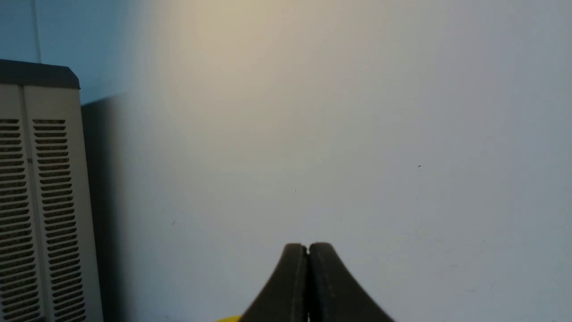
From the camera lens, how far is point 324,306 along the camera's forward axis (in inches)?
3.16
